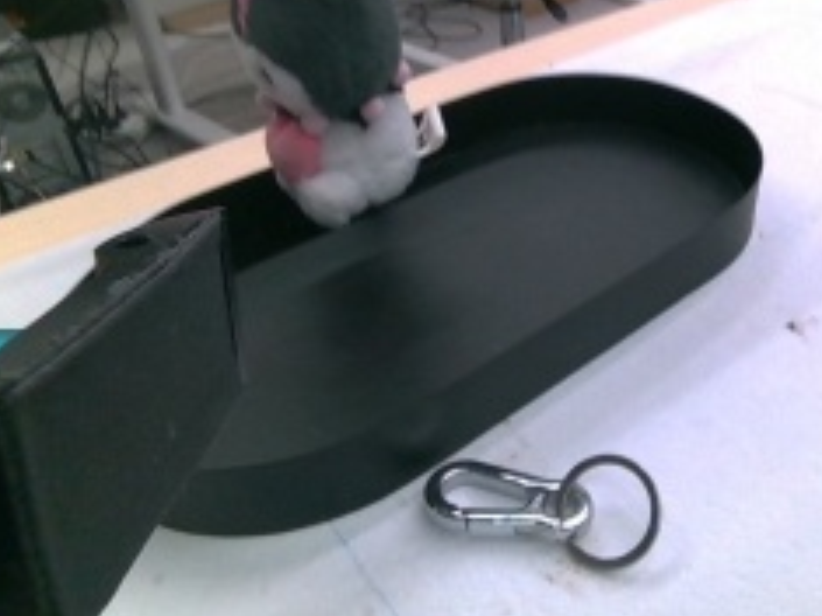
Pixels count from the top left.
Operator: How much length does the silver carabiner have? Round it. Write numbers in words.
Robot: Five centimetres.
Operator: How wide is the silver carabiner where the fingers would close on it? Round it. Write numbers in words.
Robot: Two centimetres.
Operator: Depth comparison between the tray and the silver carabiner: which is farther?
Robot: The tray.
